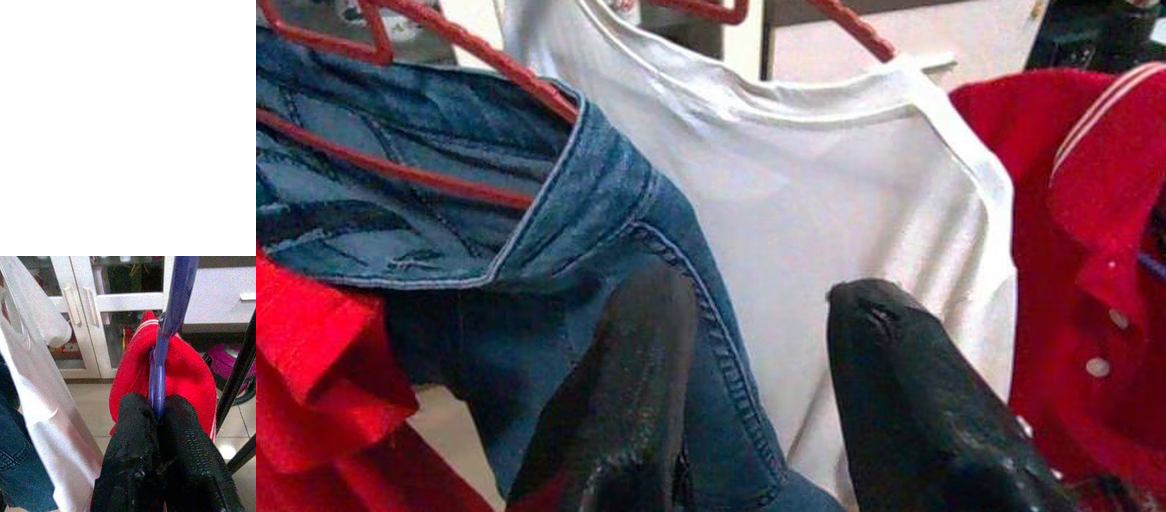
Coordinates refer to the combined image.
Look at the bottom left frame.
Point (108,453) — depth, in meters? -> It's about 0.062 m away.
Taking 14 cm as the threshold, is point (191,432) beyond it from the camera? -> no
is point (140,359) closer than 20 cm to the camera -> yes
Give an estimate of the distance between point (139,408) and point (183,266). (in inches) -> About 1.8 in, straight-line.
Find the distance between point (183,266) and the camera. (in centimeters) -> It's 5.2 cm away.
